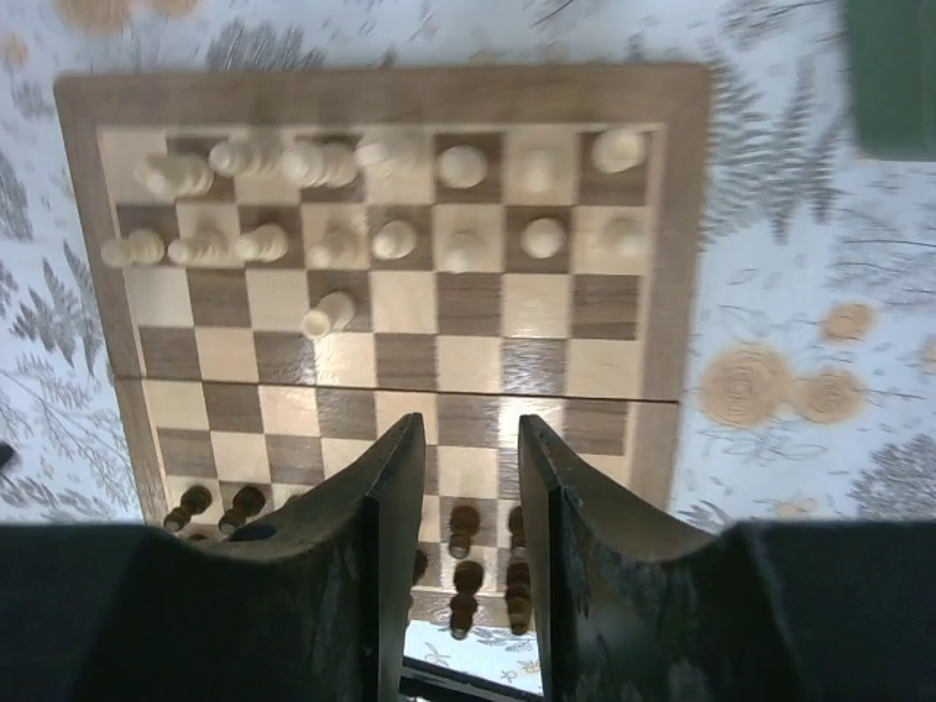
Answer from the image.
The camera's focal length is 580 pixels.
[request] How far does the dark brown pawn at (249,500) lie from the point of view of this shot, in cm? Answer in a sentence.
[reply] The range from the camera to the dark brown pawn at (249,500) is 30.6 centimetres.
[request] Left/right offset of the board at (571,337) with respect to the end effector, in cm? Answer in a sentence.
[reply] The horizontal offset in the image from the tool tip to the board at (571,337) is 4.7 centimetres to the right.
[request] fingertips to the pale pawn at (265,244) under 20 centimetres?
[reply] yes
